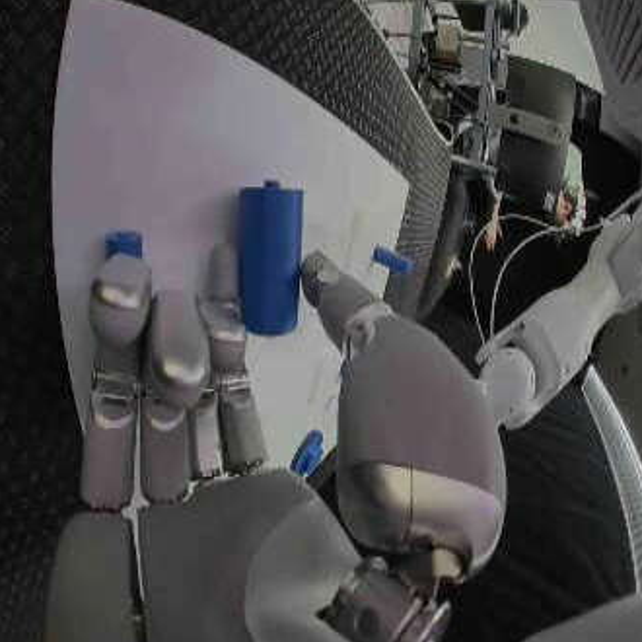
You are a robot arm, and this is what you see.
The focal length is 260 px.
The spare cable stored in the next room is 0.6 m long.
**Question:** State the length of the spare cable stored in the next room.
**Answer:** The spare cable is 0.6 m long.

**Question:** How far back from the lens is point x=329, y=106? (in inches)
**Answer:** It's about 6.5 inches away.

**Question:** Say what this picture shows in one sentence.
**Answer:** A grey robotic hand reaches around a blue cylinder on a pale surface, with a few smaller blue objects nearby.

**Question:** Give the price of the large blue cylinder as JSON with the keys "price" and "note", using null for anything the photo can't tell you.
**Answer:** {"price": null, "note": "The price can't be told from the photo."}

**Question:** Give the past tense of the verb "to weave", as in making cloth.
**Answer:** Wove

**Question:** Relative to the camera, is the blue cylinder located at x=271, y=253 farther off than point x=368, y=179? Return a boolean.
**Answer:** False

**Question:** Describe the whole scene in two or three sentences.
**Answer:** A grey mechanical hand with jointed fingers is positioned around a blue cylinder on a whitish surface, where some small blue items also lie. Dark textured material borders the surface. In the background at the upper right there are a metal frame, a dark laptop-like object, pale cables and part of a person.

